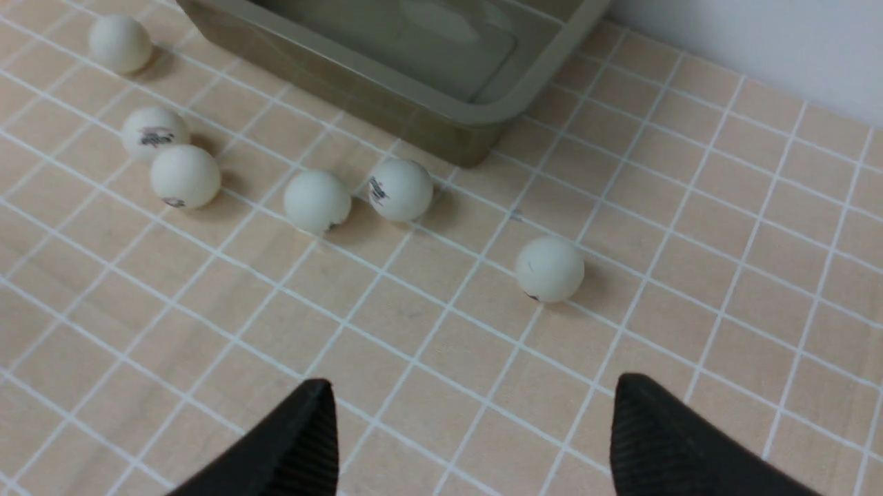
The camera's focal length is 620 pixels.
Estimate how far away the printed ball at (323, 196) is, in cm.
37.2
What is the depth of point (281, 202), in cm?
40.8
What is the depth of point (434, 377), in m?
0.354
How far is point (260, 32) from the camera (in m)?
0.368
